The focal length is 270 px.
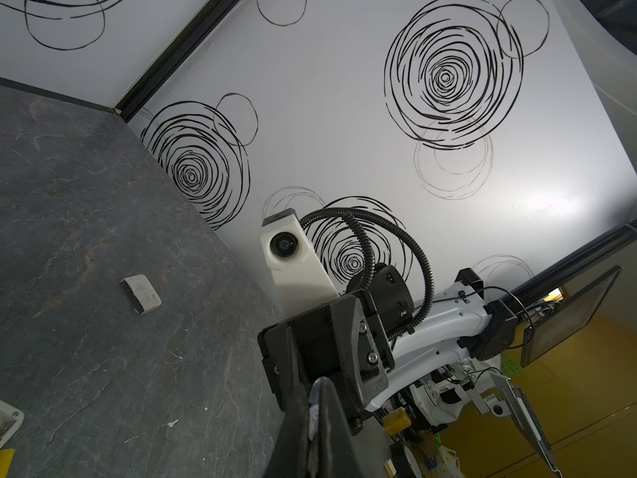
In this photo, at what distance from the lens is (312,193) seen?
0.73 meters

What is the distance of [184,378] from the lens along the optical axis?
0.38 metres

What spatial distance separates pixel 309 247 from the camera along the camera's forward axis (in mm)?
206

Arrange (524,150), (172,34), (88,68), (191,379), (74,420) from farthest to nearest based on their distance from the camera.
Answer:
(524,150), (172,34), (88,68), (191,379), (74,420)

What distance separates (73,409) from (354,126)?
0.69 meters

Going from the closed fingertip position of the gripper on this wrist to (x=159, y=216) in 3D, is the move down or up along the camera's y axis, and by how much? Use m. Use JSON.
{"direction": "up", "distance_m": 0.094}

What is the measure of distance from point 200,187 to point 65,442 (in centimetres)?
59.1

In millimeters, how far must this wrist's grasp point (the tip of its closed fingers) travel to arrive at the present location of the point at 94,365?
329

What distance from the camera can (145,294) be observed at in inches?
15.42

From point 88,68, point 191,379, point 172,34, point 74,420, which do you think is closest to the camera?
point 74,420

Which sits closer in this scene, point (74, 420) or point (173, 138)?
point (74, 420)

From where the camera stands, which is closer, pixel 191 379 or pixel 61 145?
pixel 191 379

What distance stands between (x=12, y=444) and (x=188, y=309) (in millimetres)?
253

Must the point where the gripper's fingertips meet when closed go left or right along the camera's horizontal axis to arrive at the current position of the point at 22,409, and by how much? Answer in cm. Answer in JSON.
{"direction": "left", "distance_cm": 25.8}

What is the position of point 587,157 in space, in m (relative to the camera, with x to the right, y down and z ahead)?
(0.670, -0.190, 0.679)

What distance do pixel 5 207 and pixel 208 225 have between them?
386 mm

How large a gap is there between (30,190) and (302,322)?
41.5cm

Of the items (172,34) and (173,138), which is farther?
(173,138)

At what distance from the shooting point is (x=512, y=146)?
68.1 centimetres

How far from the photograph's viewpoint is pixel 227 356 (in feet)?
1.54

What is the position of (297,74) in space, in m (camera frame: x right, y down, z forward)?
(-0.054, -0.381, 0.668)

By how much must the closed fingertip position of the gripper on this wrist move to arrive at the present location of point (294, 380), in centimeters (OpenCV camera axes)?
(-1.2, 2.3, 5.8)

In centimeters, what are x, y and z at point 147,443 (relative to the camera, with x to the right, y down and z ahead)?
(-19.2, 21.3, 29.0)

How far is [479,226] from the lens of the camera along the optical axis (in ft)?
2.38

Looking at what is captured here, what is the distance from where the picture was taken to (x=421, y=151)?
69.4 centimetres

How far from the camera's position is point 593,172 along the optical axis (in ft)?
2.25

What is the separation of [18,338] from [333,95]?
2.242 feet
